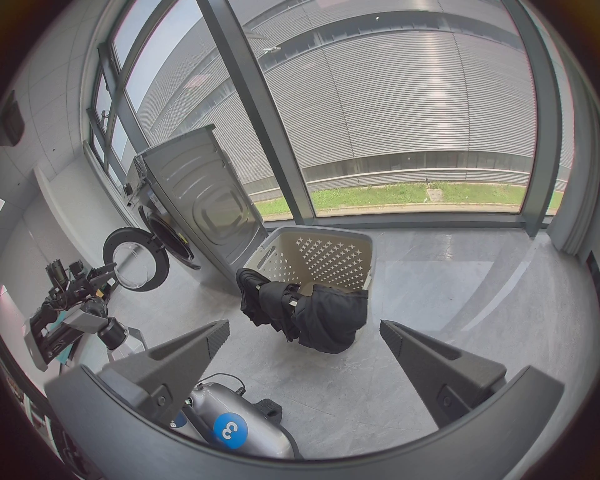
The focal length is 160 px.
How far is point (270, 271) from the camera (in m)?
0.602
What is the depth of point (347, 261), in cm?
55.1
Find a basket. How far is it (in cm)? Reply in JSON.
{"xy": [316, 262], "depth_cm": 66.1}
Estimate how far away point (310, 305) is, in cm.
31.3
